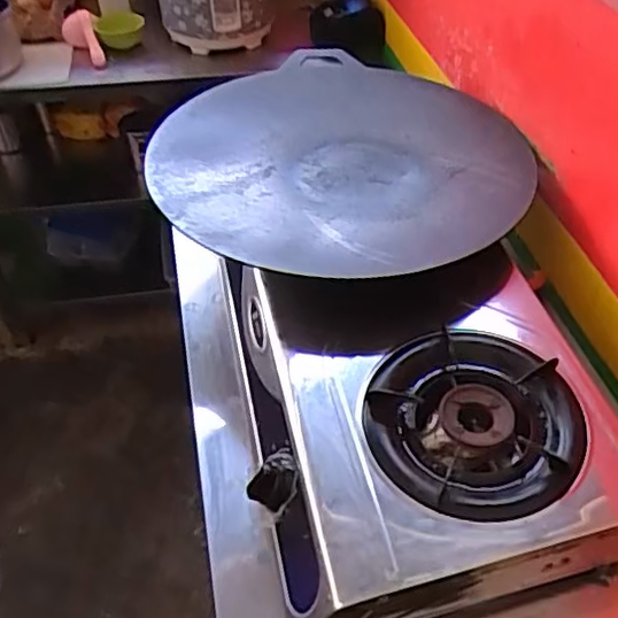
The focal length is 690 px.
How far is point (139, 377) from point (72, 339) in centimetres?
28.6

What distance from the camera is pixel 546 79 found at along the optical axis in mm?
958

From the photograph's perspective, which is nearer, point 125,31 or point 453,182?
point 453,182

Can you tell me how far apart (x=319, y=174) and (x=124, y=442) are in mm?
1179

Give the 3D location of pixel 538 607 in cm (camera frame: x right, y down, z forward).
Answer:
(24.7, 31.8, 75.2)

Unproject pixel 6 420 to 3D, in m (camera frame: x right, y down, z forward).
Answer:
(-0.830, 0.302, 2.030)

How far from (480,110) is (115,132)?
1225 mm

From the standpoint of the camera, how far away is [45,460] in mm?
1937

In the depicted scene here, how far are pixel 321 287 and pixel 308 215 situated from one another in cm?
14.9

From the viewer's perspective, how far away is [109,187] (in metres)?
1.993

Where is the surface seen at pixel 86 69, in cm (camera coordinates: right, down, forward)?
(-50.7, -55.2, 158.9)

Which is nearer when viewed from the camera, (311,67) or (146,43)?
(311,67)

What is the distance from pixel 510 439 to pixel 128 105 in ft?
5.146

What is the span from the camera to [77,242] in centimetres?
219.8

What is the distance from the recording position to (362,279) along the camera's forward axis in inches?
30.36

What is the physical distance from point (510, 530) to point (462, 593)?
7.4cm

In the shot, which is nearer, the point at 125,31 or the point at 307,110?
the point at 307,110

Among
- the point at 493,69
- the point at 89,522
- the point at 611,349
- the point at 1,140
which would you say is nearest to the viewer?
the point at 611,349

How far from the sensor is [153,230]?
6.834 ft

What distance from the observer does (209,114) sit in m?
1.043

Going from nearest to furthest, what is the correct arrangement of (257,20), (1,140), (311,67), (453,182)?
(453,182) → (311,67) → (257,20) → (1,140)

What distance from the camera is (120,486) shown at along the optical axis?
1.843 meters

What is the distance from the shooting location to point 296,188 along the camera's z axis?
3.203 ft
